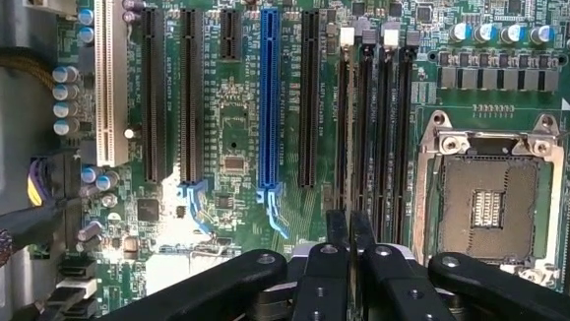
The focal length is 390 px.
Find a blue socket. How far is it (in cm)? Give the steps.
Pixel: (269, 100)
Endpoints: (268, 189), (271, 8)
Apparent size = √((271 − 268)² + (189 − 8)²) = 181 px
Real size ≈ 9.0 cm
Distance = focal length × real size ÷ apparent size = 390 × 9.0 ÷ 181 = 19.4 cm
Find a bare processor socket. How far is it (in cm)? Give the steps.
Pixel: (486, 203)
Endpoints: (417, 191), (559, 199)
Apparent size = √((559 − 417)² + (199 − 191)²) = 142 px
Real size ≈ 7.6 cm
Distance = focal length × real size ÷ apparent size = 390 × 7.6 ÷ 142 = 20.9 cm
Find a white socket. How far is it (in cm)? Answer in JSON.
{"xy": [110, 81], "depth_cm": 18.9}
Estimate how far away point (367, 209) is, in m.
0.20
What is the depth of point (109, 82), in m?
0.19
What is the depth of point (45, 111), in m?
0.20
